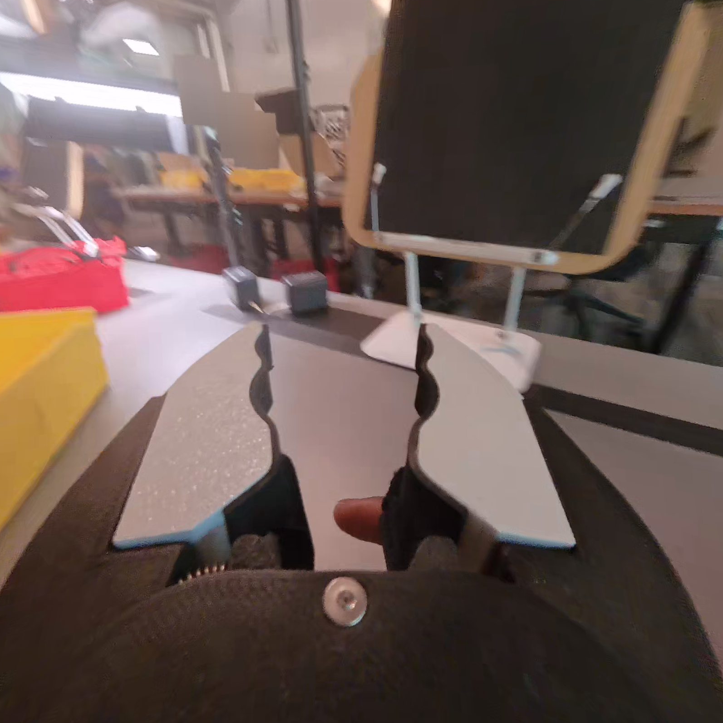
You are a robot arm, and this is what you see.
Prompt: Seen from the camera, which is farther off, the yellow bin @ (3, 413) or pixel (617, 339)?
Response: Pixel (617, 339).

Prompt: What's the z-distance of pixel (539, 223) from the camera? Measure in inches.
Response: Approximately 15.3 in.

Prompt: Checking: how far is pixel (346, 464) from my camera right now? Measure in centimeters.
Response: Approximately 36.3 cm.

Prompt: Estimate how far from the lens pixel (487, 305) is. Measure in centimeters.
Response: Approximately 239.3 cm.

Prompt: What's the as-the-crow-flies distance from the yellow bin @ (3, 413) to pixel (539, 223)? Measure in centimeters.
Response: Approximately 53.4 cm.

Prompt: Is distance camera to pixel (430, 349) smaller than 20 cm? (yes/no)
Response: Yes.

